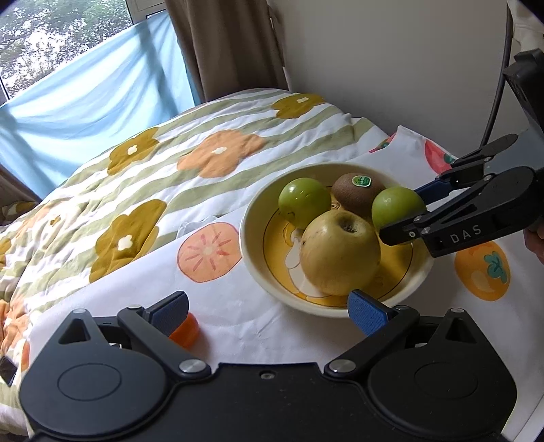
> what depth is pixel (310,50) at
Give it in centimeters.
96.6 centimeters, roughly.
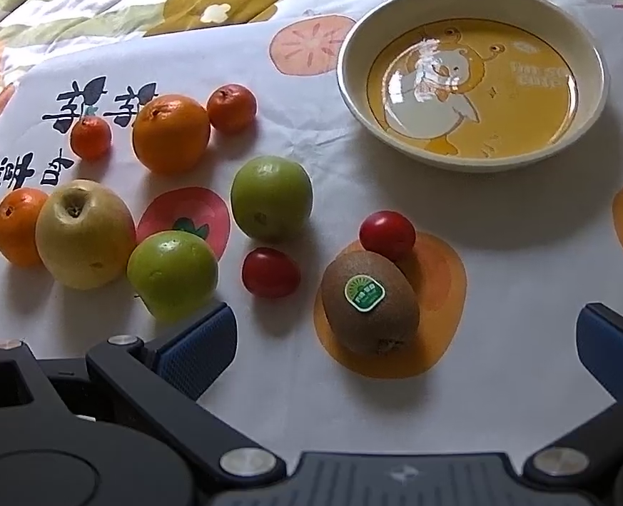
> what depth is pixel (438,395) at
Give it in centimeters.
28.5 centimeters, roughly.
